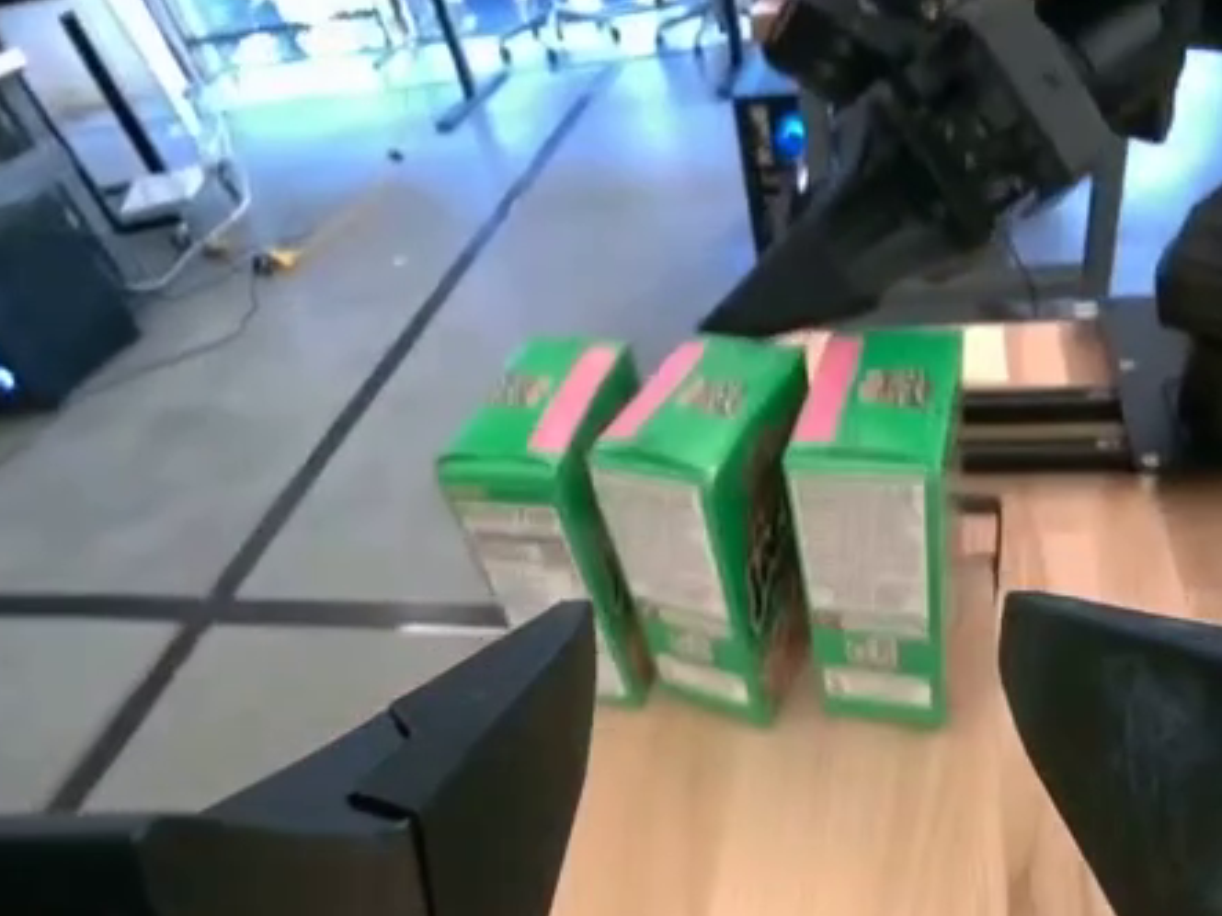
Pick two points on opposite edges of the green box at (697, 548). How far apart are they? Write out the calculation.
True size ≈ 12.9 cm
Edges: (697, 340), (697, 702)
Size in pixels = 702 - 340 = 362 px
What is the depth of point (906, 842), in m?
0.282
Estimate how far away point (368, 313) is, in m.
2.944
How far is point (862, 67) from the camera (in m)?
0.314
